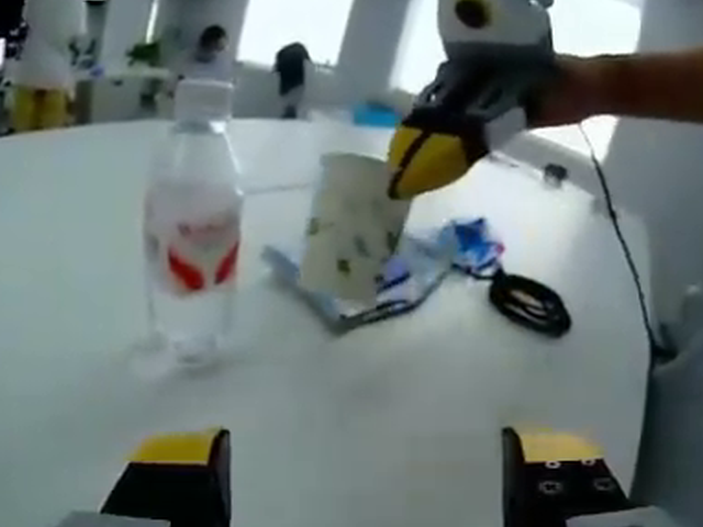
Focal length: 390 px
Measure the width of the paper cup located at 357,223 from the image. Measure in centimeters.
I'd put it at 5.3 centimeters.
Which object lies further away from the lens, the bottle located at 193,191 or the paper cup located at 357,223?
My answer is the paper cup.
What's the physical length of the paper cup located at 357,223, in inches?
It comes to about 3.3 inches.
